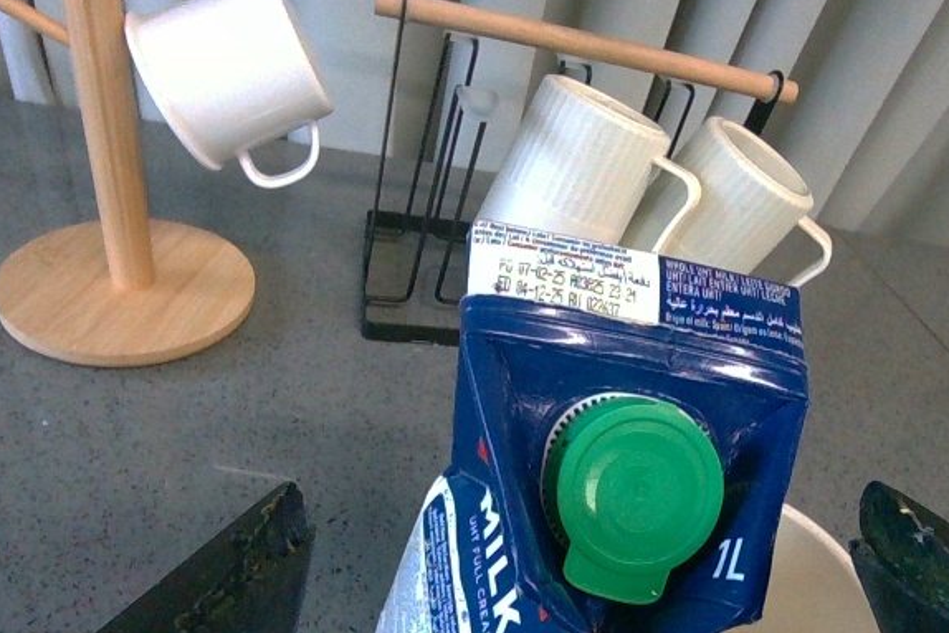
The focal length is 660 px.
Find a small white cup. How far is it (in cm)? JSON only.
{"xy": [230, 73], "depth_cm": 28.8}
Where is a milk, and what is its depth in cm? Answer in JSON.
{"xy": [629, 377], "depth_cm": 11.3}
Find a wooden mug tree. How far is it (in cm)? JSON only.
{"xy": [116, 194], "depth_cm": 32.5}
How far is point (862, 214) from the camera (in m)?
0.739
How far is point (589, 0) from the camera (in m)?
0.539
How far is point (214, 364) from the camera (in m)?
0.352
